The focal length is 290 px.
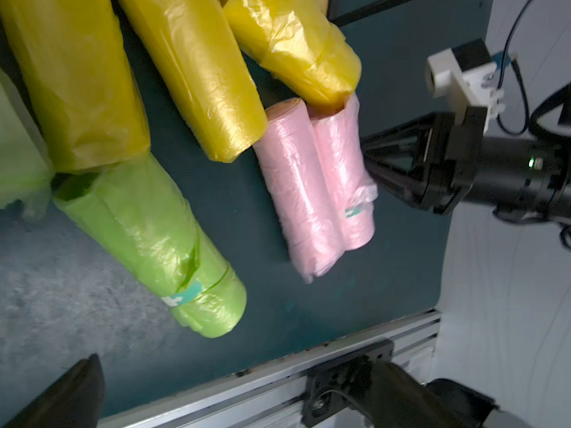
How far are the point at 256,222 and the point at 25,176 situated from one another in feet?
0.59

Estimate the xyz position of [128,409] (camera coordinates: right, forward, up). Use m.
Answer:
(-0.120, 0.205, -0.139)

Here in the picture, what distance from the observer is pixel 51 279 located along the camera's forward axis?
158 mm

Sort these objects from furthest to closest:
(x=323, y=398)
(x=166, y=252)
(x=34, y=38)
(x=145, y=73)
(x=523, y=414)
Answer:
(x=523, y=414)
(x=323, y=398)
(x=145, y=73)
(x=166, y=252)
(x=34, y=38)

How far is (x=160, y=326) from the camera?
0.704ft

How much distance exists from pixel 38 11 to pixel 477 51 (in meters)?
0.34

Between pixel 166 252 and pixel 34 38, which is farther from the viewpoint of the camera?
pixel 166 252

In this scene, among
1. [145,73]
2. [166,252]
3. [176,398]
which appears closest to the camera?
[166,252]

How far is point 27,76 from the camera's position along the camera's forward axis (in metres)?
0.11

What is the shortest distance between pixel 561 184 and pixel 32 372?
1.271 feet

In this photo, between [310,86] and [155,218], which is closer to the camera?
[155,218]

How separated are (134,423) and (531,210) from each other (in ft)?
1.16

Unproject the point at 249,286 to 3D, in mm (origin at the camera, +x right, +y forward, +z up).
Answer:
(-36, 274, -64)

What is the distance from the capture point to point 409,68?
0.42m

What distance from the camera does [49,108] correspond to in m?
0.12

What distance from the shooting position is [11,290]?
0.472 feet

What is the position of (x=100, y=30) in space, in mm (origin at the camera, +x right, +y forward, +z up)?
(-84, 120, 78)

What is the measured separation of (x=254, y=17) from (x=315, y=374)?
351mm

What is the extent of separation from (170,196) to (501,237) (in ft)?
2.00

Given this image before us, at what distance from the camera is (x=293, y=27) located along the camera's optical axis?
0.672 ft

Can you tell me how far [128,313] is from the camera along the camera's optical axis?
195mm

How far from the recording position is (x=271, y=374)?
315 mm

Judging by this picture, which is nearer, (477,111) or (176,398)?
(176,398)
